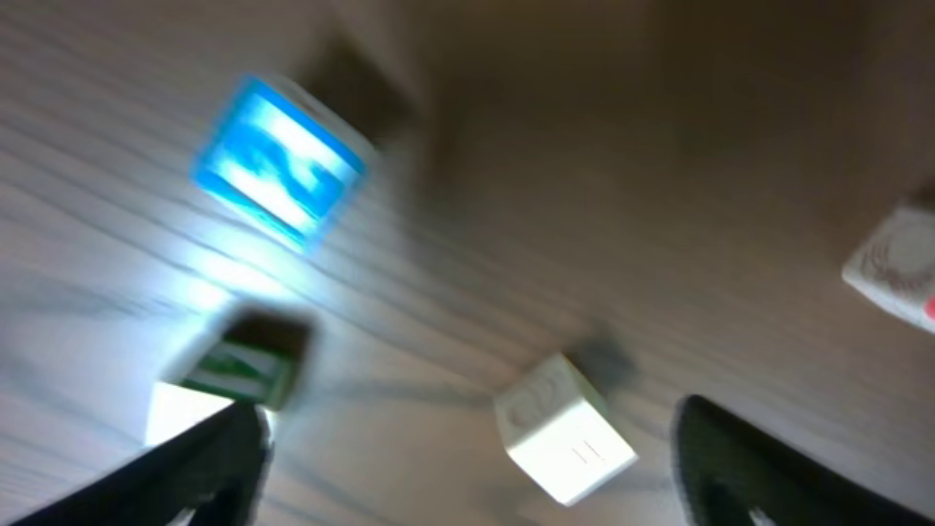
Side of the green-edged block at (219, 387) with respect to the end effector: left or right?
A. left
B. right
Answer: A
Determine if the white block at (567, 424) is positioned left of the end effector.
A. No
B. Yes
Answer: A
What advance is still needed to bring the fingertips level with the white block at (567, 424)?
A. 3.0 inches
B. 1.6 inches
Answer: B
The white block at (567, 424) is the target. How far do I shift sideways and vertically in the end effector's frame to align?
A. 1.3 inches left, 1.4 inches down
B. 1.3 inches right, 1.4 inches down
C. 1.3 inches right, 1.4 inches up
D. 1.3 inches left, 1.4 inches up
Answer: B
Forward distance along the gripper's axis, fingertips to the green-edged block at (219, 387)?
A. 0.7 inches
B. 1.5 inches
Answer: B
